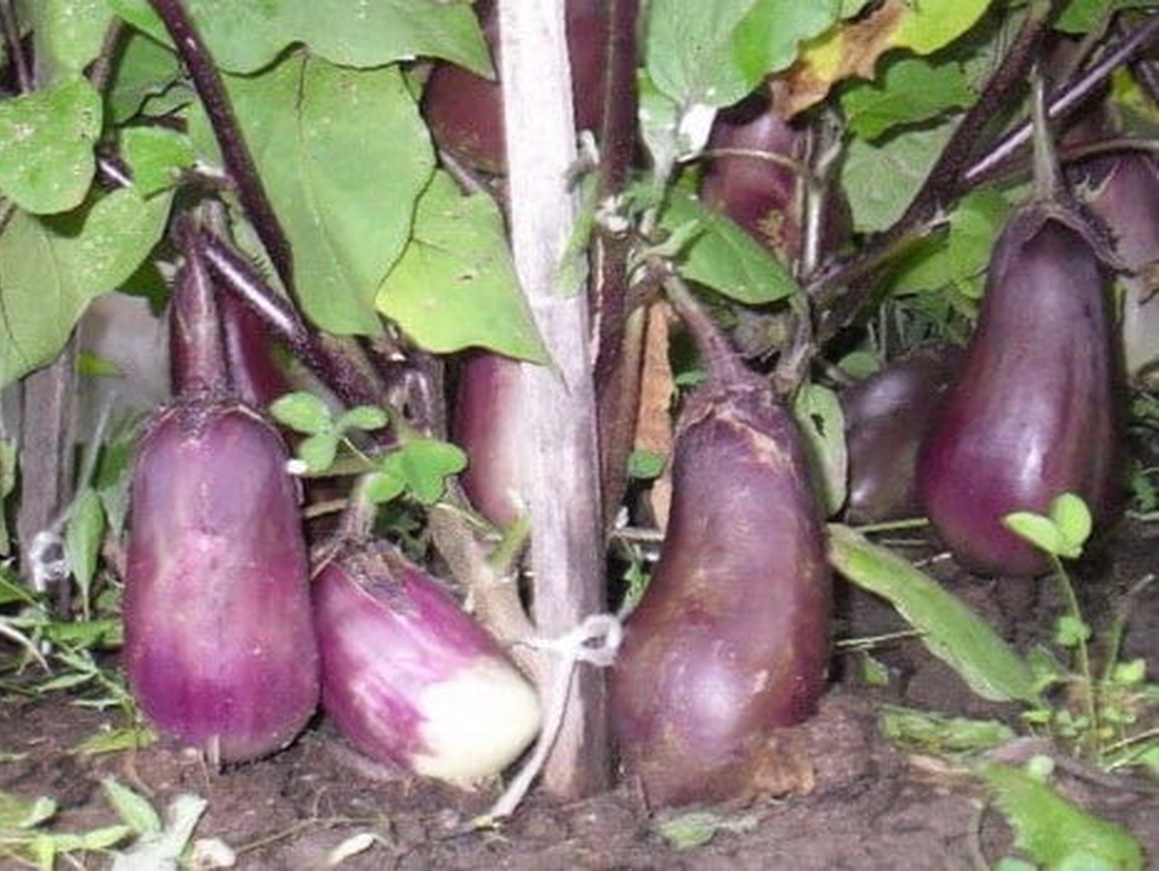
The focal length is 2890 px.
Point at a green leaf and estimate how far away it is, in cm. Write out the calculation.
Pixel: (337, 175)
Edges: (312, 58), (366, 332)
Apparent size = √((366 − 312)² + (332 − 58)²) = 279 px
Real size ≈ 9.8 cm
Distance from the camera = focal length × real size ÷ apparent size = 2890 × 9.8 ÷ 279 = 101.5 cm
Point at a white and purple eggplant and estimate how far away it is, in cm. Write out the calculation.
Pixel: (217, 561)
Edges: (192, 247), (232, 760)
Apparent size = √((232 − 192)² + (760 − 247)²) = 515 px
Real size ≈ 18.7 cm
Distance from the camera = focal length × real size ÷ apparent size = 2890 × 18.7 ÷ 515 = 104.9 cm
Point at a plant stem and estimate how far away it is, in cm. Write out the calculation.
Pixel: (197, 322)
Edges: (185, 217), (205, 394)
Apparent size = √((205 − 185)² + (394 − 217)²) = 178 px
Real size ≈ 6.7 cm
Distance from the camera = focal length × real size ÷ apparent size = 2890 × 6.7 ÷ 178 = 108.8 cm
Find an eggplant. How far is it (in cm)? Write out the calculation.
Pixel: (724, 600)
Edges: (695, 800), (754, 377)
Apparent size = √((754 − 695)² + (800 − 377)²) = 427 px
Real size ≈ 15.3 cm
Distance from the camera = focal length × real size ÷ apparent size = 2890 × 15.3 ÷ 427 = 103.6 cm
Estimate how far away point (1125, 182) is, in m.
1.36
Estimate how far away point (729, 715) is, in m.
1.03
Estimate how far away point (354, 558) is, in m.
1.09
